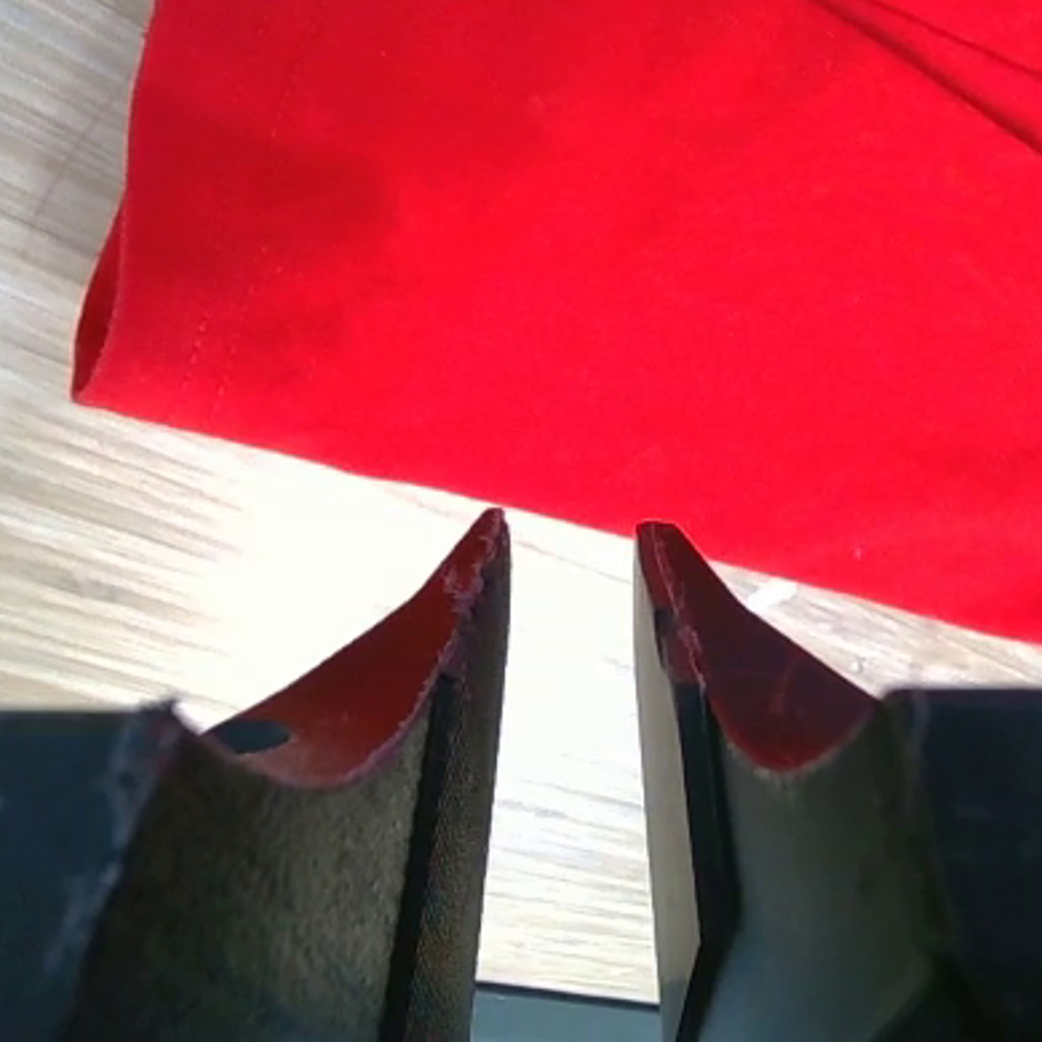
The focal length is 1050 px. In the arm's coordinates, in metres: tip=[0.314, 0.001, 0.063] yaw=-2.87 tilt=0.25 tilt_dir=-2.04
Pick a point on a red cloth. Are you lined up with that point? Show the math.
Red cloth: at (899, 175)
Going straight down, the gripper lands at: (533, 339)
Error right in the image ≈ 0.063 m
Error up in the image ≈ 0.028 m
Image right, in the arm's axes = (cos(yaw), sin(yaw)) = (cos(-2.87), sin(-2.87)) = (-0.963, -0.268)
Image up, in the arm's axes = (-sin(yaw), cos(yaw)) = (0.268, -0.963)
Move = error right × image right + error up × image up = 0.063 × (-0.963, -0.268) + 0.028 × (0.268, -0.963) = (-0.053, -0.044) m
New position = tip + move = (0.314, 0.001) + (-0.053, -0.044) = (0.261, -0.043) m
Distance to move = √((-0.053)² + (-0.044)²) = 0.069 m
Lined up (within 0.02 m)? 0.069 ≥ 0.02, so no
